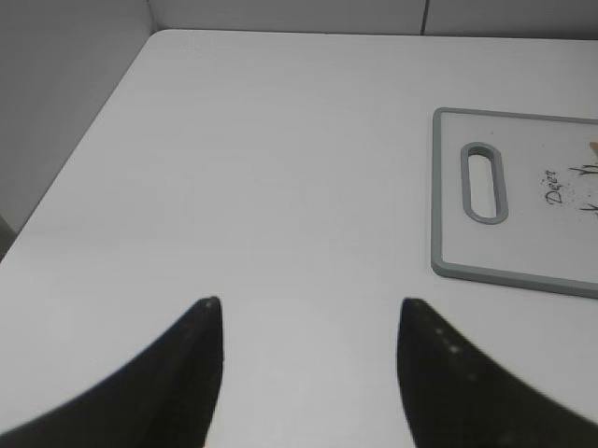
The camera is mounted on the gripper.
<question>Check if the point at column 533, row 183 is closer to camera than the point at column 334, row 378. (yes/no)</question>
<answer>no</answer>
<question>Is the point at column 356, row 44 less than 39 cm out from the lens? (yes/no)</question>
<answer>no</answer>
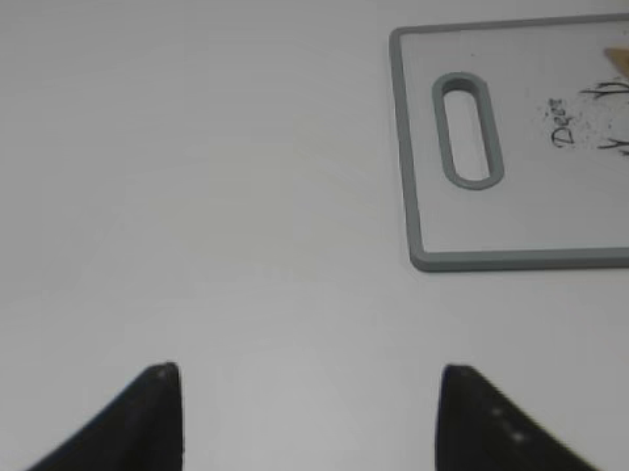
<question>Is the board at column 529, row 194 less than 20 cm out from the lens? (yes/no)</question>
<answer>no</answer>
